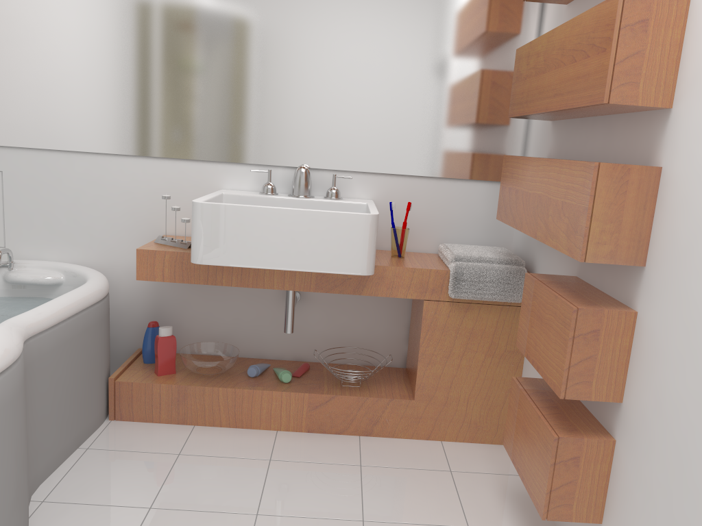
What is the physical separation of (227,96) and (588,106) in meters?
1.52

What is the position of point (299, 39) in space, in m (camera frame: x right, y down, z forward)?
(-0.21, -0.92, 2.49)

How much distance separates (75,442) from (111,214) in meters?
0.97

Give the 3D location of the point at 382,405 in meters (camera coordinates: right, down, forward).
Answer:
(0.13, 0.57, 2.43)

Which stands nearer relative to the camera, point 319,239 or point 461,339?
point 319,239

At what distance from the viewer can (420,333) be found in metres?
2.39

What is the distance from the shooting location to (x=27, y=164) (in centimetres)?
259

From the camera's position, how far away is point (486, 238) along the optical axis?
8.76 ft

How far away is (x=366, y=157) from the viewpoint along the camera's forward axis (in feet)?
8.50

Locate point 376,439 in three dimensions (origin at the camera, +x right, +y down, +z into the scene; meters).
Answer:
(0.10, 0.71, 2.44)

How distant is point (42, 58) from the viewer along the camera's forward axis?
250 cm

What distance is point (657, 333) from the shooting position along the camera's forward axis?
56.1 inches

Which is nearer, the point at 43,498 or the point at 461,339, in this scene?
the point at 43,498

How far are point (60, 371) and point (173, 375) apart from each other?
532mm

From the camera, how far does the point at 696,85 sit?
4.38 feet

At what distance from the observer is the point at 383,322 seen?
274 centimetres

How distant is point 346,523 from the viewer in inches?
74.4

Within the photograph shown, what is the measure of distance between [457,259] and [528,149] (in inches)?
23.6

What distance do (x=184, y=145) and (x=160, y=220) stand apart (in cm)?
34

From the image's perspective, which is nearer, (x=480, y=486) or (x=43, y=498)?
(x=43, y=498)

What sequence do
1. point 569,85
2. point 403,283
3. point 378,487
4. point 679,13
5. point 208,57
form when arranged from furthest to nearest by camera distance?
point 208,57 → point 403,283 → point 378,487 → point 569,85 → point 679,13

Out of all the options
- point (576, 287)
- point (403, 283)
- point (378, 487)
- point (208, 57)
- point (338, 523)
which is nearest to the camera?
point (576, 287)

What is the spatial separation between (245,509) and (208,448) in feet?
1.36
